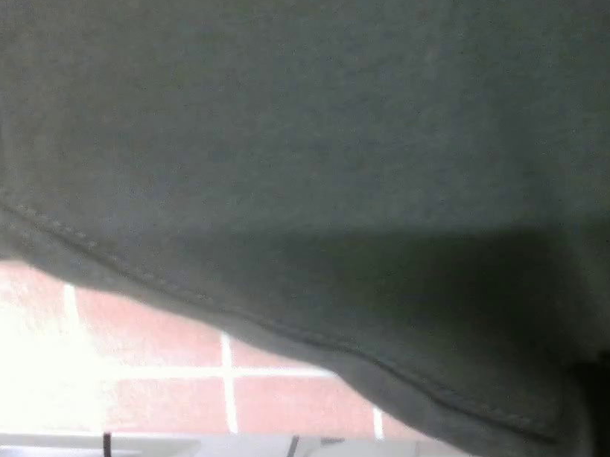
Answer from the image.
Report the depth value at the surface at (272, 93). Answer in inches. Reply in plain English.
The z-distance from the camera to the surface at (272, 93) is 7.6 in.
The surface at (339, 42) — depth, in inches? Reply in plain English.
The depth at the surface at (339, 42) is 7.3 in.
Give me the depth of the surface at (135, 230). Answer in inches. Reply in plain English.
The range from the camera to the surface at (135, 230) is 7.9 in.
Check whether the distance from the camera to the surface at (248, 248) exceeds 4 in.
yes
What distance is the surface at (59, 68) from the camera at, in inches? Reply in plain English.
The distance between the lens and the surface at (59, 68) is 8.0 in.
How far does the camera sit from the surface at (258, 432), in inches? Reply in plain English.
The distance between the lens and the surface at (258, 432) is 8.8 in.
From where this photo was taken, how far away is the surface at (190, 45), in inches? Reply in plain English.
The surface at (190, 45) has a depth from the camera of 7.7 in.
